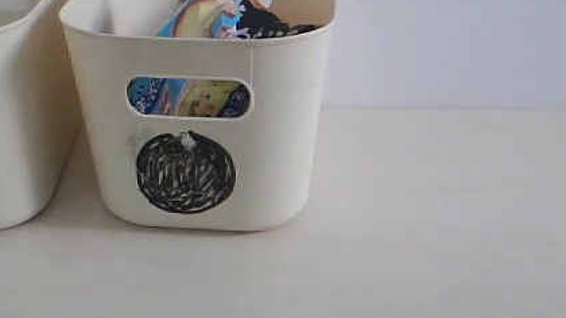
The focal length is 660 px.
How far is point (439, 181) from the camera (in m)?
0.54
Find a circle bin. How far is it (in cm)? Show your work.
Location: (297, 123)
Endpoints: (80, 96), (321, 96)
Size in the image = 321 - 80 = 241 px
Actual size ≈ 15.8 cm
Depth = focal length · actual size / size in the image = 660 · 15.8 / 241 = 43.3 cm
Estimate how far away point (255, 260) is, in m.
0.45
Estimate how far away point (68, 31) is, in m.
0.41
